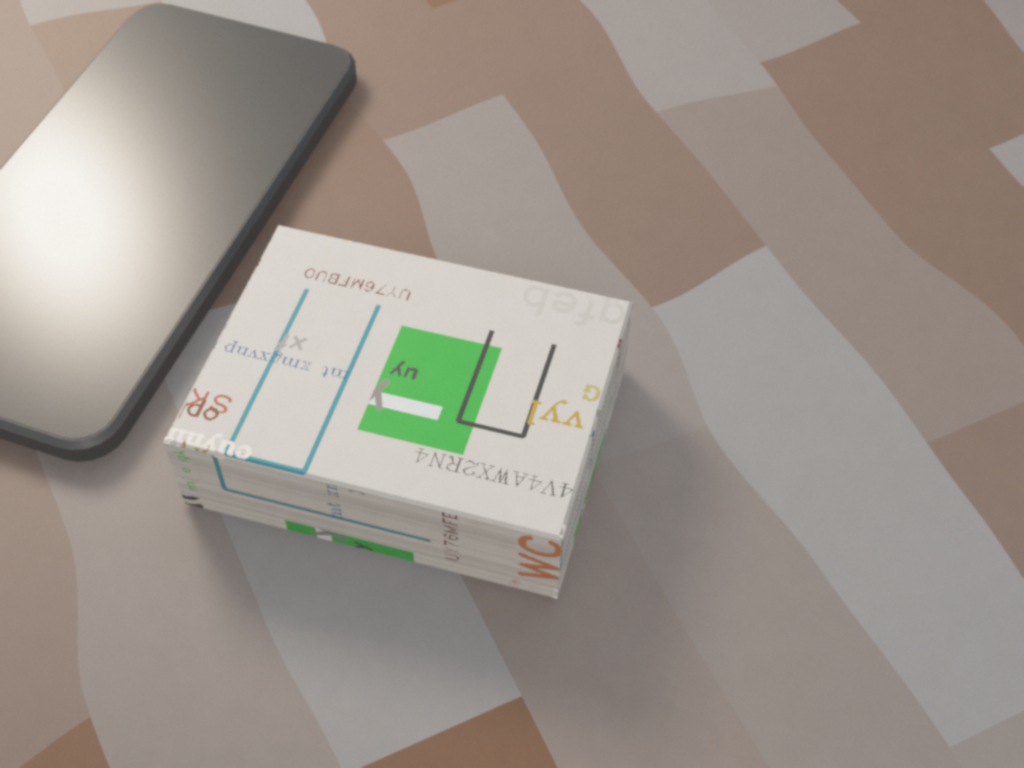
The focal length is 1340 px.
the phone @ (145, 212) camera distance	13.8 inches
the box @ (406, 408) depth estimate	11.4 inches
distance the box @ (406, 408) to the phone @ (145, 212)	4.2 inches
the point at (199, 223) or the point at (445, 540) in front	the point at (445, 540)
the point at (177, 94) z-depth	14.9 inches
